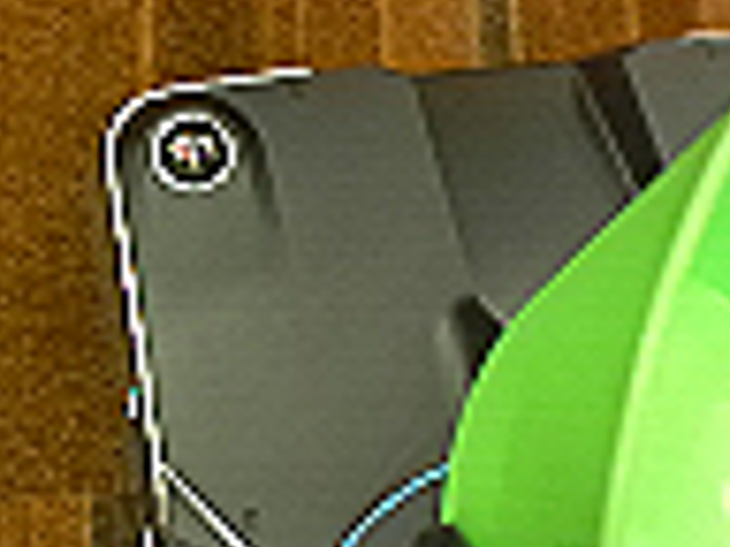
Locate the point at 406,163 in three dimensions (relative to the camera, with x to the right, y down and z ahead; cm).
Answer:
(2.9, -7.8, 48.9)

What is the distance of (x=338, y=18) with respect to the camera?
0.810 metres

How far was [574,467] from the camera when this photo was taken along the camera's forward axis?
11.0 cm

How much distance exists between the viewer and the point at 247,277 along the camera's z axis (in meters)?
0.440

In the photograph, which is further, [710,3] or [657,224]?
[710,3]

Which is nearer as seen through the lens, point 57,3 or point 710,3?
point 57,3

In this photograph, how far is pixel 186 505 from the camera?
0.398m

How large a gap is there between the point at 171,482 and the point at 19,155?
438 millimetres

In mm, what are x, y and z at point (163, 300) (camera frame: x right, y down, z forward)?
(-125, 16, 426)

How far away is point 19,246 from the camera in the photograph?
670mm

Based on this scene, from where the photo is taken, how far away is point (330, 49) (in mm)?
799

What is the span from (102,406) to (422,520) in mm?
385

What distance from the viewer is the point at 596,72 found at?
603 millimetres

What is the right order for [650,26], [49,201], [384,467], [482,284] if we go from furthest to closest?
[650,26], [49,201], [482,284], [384,467]

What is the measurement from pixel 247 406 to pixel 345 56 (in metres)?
0.515

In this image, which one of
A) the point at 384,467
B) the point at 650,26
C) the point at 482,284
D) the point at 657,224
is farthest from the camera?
the point at 650,26

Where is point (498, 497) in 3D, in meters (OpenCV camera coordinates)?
(0.025, 0.041, 0.129)

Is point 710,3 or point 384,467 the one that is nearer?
point 384,467

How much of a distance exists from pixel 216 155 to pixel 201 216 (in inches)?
1.68

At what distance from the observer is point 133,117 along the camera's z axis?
447 millimetres

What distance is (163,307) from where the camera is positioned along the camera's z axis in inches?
16.72

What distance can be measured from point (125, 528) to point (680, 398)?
2.030ft

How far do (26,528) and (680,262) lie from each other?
2.273 ft
